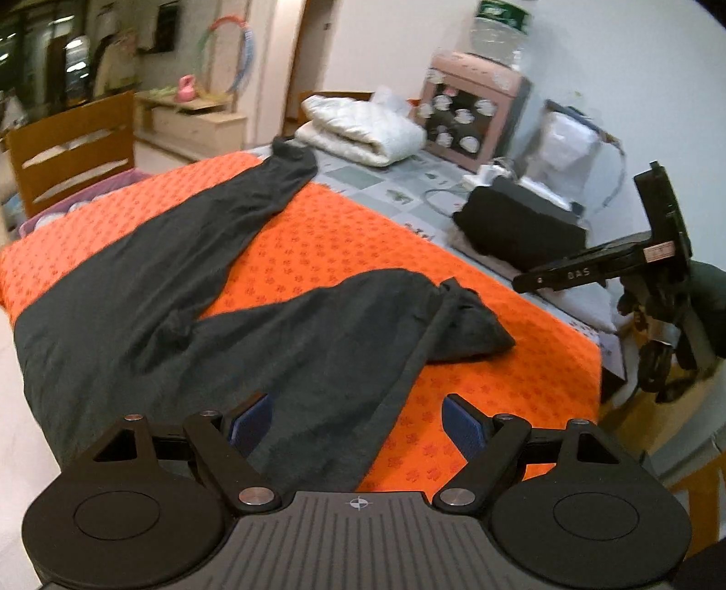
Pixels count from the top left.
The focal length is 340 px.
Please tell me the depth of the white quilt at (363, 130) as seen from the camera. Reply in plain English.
The camera is separated from the white quilt at (363, 130) by 69.6 centimeters.
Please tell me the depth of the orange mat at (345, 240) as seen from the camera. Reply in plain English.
The camera is separated from the orange mat at (345, 240) by 48.2 centimeters.
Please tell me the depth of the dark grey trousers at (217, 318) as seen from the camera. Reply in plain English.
The camera is separated from the dark grey trousers at (217, 318) by 30.7 centimeters.
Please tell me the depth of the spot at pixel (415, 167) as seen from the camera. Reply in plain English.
The camera is separated from the spot at pixel (415, 167) by 83.2 centimeters.
